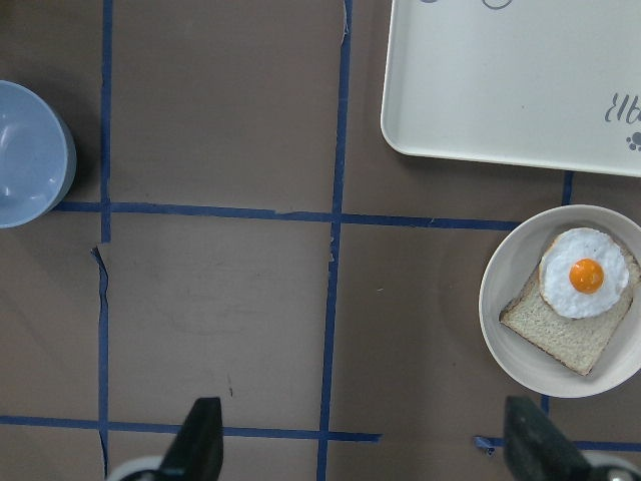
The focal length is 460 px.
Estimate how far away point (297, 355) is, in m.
0.499
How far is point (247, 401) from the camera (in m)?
0.503
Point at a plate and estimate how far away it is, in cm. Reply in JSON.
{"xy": [515, 260], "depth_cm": 48.7}
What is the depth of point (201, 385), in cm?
50.1
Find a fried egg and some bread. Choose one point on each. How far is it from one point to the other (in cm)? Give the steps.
Fried egg: pixel (584, 275), depth ≈ 46.2 cm
Bread: pixel (575, 341), depth ≈ 48.1 cm
Difference across the image ≈ 7.0 cm
Depth difference = 48.1 − 46.2 = 1.9 cm
Straight-line distance = √(difference across the image² + depth difference²) = √(7.0² + 1.9²) = 7.3 cm
